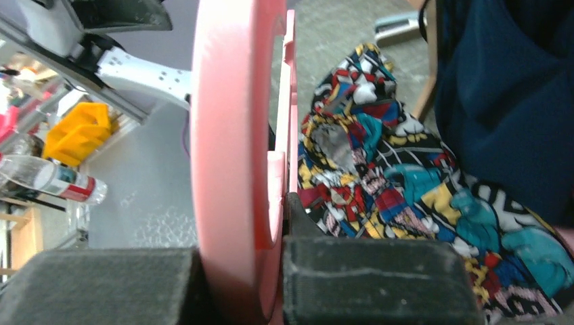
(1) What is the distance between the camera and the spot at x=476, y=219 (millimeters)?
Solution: around 349 mm
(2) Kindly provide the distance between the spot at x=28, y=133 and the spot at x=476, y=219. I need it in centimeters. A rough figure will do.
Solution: around 144 cm
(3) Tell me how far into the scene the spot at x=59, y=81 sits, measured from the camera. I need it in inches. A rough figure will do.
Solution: around 44 in
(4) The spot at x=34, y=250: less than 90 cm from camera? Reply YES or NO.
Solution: NO
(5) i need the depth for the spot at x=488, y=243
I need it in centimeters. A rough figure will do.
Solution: around 32 cm
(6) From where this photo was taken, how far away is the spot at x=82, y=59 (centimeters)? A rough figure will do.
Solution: around 51 cm
